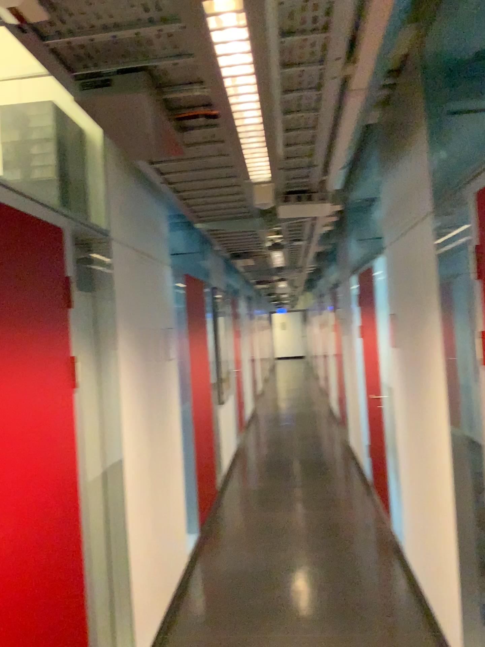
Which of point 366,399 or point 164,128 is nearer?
point 164,128

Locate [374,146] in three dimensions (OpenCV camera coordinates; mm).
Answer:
(826, -1058, 3357)

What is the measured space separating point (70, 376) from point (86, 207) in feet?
2.87

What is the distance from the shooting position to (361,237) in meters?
3.77

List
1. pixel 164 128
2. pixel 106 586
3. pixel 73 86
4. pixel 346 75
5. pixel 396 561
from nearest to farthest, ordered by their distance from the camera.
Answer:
pixel 73 86
pixel 346 75
pixel 164 128
pixel 106 586
pixel 396 561

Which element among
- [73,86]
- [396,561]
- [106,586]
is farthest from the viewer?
[396,561]

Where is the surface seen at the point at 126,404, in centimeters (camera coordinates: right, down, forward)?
(-58, 45, 274)

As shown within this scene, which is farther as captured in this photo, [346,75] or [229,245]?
[229,245]

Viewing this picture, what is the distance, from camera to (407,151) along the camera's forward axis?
102 inches

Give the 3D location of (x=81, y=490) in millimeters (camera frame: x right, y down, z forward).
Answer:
(-717, 776, 2404)

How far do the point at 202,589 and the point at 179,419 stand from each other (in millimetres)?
1213

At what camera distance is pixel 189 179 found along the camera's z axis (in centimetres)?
230

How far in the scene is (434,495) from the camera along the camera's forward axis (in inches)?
101

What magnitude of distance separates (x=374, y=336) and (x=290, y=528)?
5.61 feet

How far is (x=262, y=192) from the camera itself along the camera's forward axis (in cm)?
251

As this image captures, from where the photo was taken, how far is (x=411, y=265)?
262cm

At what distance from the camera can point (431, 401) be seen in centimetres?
254

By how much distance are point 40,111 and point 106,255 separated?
69 cm

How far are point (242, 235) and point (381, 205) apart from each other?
1.02 meters

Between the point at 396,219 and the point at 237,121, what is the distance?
1525 mm

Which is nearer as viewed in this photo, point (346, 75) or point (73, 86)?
point (73, 86)

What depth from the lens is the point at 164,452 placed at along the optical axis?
11.6 feet

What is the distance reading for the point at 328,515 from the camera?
4.53m
